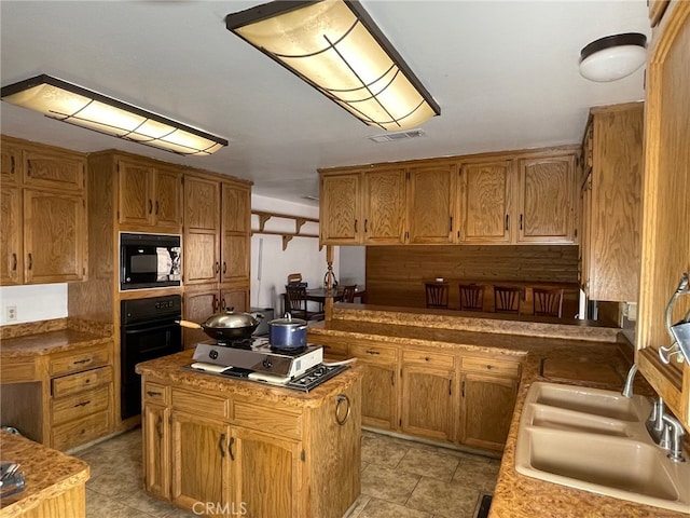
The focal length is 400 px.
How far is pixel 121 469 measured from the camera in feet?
9.12

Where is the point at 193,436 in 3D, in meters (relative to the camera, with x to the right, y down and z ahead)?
(-0.81, 0.95, 2.12)

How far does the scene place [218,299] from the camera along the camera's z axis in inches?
160

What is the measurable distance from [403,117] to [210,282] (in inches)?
109

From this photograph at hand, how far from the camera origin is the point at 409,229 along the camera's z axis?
3436 millimetres

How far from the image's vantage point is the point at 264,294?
638 cm

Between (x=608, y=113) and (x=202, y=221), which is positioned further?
(x=202, y=221)

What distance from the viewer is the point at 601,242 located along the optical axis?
2098 mm

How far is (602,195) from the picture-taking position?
208cm

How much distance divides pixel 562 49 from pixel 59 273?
360 centimetres

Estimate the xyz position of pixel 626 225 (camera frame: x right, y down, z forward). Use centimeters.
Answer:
(145, -17, 204)

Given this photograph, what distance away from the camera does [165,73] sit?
70.6 inches

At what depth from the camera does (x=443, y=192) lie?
10.9ft

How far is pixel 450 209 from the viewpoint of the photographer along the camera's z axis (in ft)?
10.8

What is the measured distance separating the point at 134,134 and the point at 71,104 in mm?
418

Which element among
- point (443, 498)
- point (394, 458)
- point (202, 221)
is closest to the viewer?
point (443, 498)

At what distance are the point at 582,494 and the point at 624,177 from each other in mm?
1611

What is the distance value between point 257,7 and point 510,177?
2.42 m

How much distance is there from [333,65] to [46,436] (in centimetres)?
317

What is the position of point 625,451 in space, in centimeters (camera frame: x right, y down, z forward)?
(98, 67, 138)

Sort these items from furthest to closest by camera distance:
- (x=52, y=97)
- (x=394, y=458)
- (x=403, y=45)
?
(x=394, y=458)
(x=52, y=97)
(x=403, y=45)

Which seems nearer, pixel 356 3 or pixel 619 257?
pixel 356 3

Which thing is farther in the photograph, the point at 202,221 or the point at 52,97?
the point at 202,221
